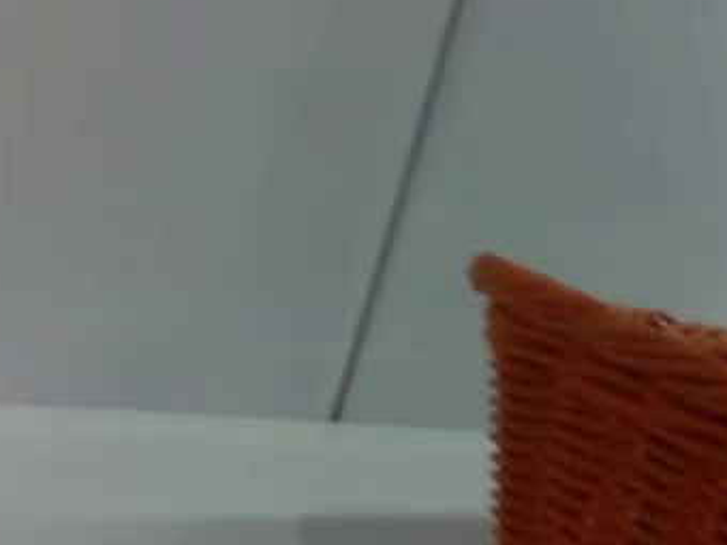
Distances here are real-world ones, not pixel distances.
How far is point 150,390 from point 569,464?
22.3cm

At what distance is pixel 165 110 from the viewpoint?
1.632 feet

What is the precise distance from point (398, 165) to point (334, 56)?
6.1 centimetres

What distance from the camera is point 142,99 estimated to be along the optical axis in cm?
49.1

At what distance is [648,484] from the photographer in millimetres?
359

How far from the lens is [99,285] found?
1.688ft

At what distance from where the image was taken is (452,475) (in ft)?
1.936

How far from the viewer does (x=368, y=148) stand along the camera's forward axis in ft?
1.805

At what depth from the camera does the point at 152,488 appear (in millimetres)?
481

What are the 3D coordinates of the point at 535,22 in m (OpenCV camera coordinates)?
(0.073, -0.107, 0.563)

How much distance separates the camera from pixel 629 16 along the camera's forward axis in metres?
0.586

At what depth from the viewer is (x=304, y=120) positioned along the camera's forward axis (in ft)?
1.737

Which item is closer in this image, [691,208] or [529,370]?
[529,370]

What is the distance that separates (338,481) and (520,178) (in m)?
0.163

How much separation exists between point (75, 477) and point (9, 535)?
58mm

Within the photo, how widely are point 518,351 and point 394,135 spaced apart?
0.184 meters

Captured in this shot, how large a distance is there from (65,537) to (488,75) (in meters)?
0.268

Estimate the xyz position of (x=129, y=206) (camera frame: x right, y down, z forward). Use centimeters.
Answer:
(-9.1, -2.6, 50.7)

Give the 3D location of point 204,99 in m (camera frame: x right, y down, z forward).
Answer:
(-0.061, -0.067, 0.503)

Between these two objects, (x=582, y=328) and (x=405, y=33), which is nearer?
(x=582, y=328)

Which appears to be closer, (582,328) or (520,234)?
(582,328)
